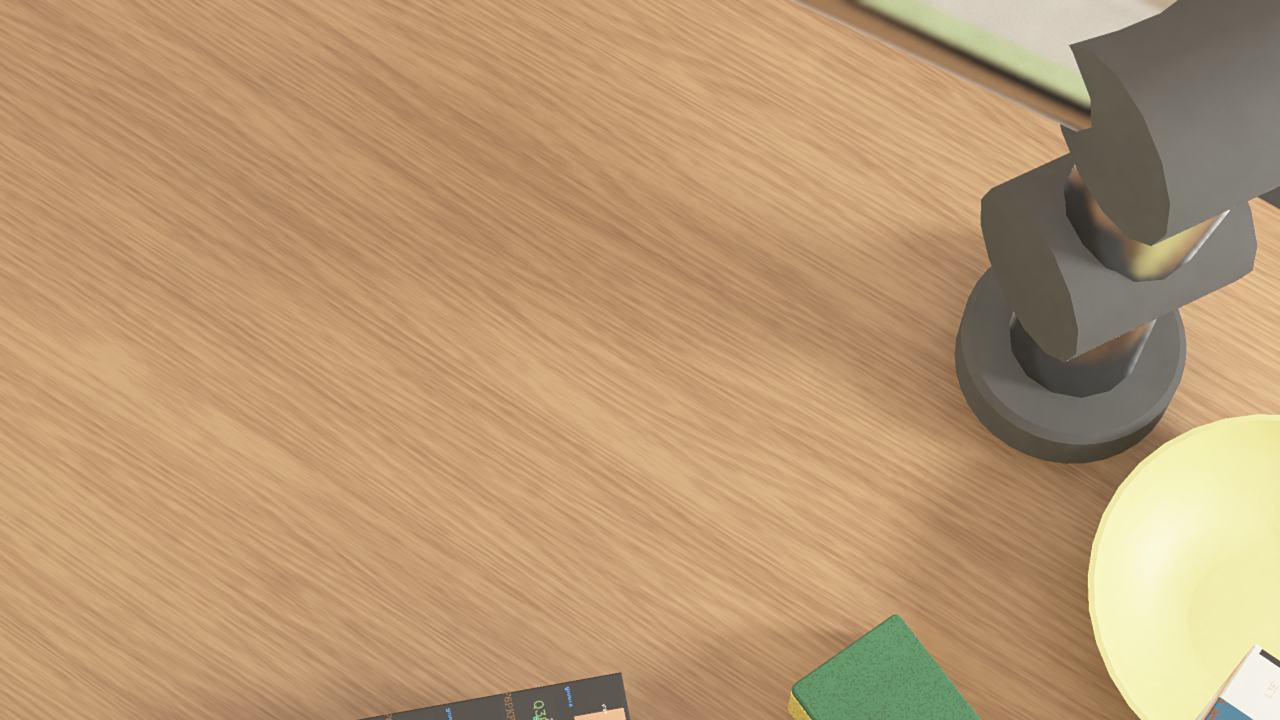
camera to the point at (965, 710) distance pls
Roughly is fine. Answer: Estimated at 1.2 meters.
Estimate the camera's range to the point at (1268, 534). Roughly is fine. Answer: About 1.3 meters.
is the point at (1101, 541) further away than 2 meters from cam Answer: no
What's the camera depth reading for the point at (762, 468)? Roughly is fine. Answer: It's roughly 1.3 meters from the lens.
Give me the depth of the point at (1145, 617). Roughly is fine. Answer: 1.2 meters.
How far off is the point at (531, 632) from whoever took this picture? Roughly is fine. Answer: Maybe 1.3 meters.
